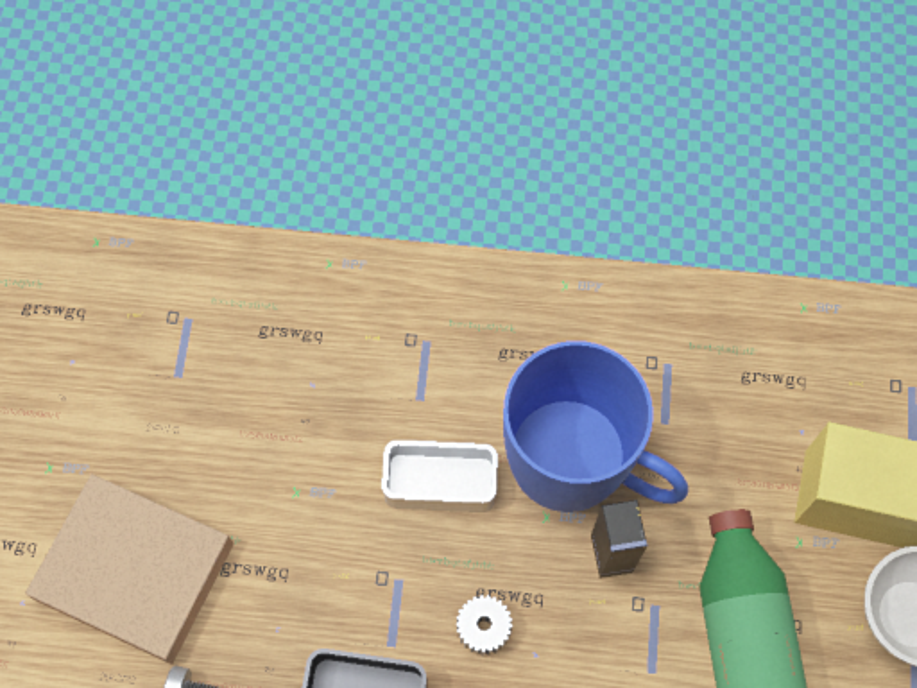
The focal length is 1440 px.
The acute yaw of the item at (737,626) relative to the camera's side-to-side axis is 84 deg.
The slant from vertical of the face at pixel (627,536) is 90 deg.
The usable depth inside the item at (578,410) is 4 in.
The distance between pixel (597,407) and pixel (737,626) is 8 in.
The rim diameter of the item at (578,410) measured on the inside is 4 in.
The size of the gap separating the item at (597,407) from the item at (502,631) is 3 in.
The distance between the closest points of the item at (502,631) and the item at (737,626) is 5 in.
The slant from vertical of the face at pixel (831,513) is 0 deg.
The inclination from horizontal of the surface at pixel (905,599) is 0 deg.
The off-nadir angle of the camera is 21 deg.
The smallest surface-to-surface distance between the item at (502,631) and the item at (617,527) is 3 in.
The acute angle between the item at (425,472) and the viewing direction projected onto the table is 87 deg.
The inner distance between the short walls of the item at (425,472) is 3 in.
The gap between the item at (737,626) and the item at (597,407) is 1 in.
